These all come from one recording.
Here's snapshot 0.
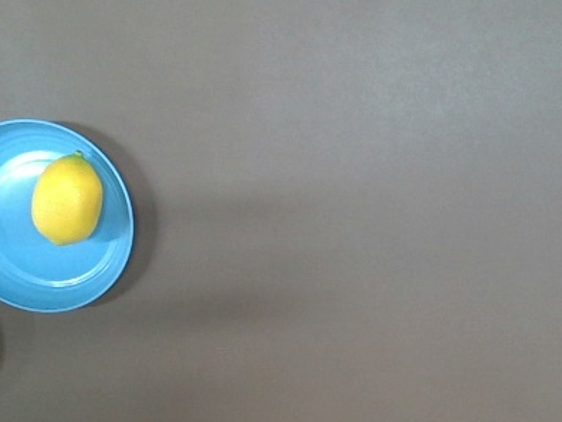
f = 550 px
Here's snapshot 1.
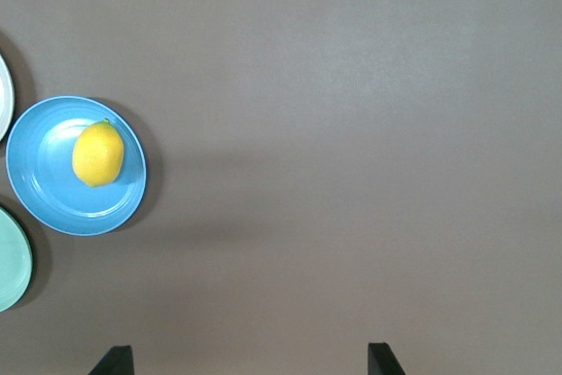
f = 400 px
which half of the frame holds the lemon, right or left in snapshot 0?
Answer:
left
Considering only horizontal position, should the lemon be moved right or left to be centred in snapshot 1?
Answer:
right
